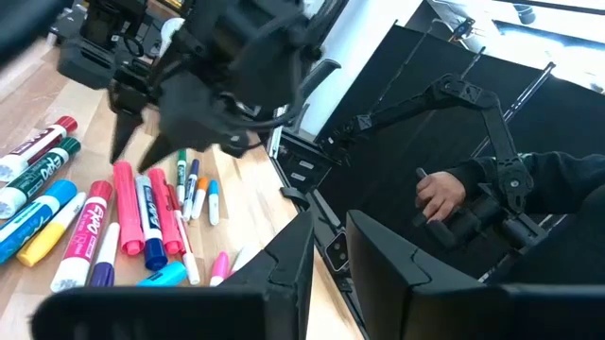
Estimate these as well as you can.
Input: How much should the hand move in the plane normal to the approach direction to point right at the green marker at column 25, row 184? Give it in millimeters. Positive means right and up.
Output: (-230, -35)
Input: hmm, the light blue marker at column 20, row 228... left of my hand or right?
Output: left
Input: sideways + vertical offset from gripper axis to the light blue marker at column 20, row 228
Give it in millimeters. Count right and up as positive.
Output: (-206, -52)
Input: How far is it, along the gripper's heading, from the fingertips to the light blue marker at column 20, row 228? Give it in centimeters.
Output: 8.6
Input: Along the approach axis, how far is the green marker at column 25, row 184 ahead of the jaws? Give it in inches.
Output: 4.9
